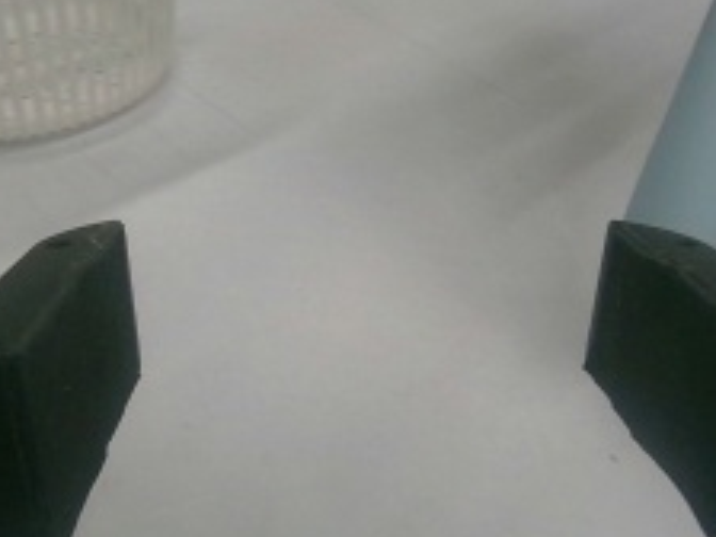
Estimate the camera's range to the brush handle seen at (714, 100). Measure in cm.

20.6cm

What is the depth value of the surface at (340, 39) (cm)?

35.1cm

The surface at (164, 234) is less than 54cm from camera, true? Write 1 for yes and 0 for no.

1

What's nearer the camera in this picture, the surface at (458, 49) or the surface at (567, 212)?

The surface at (567, 212)

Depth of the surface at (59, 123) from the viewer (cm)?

26.0cm

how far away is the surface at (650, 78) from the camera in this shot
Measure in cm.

37.9cm

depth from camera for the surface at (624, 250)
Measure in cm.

10.5cm

